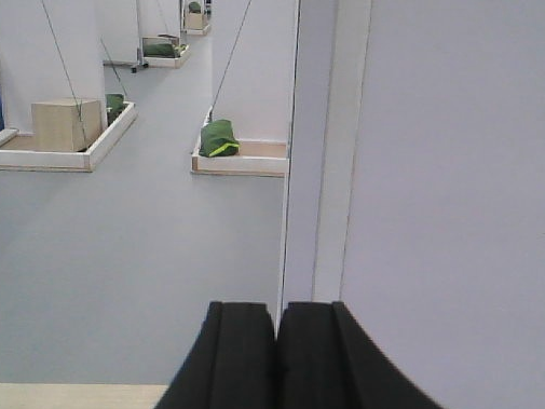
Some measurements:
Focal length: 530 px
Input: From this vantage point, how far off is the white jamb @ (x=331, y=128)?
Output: approx. 51.1 centimeters
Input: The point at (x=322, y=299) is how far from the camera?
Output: approx. 56.4 centimeters
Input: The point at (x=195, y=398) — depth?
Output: approx. 8.3 centimeters
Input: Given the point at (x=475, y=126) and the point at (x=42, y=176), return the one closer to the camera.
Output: the point at (x=475, y=126)
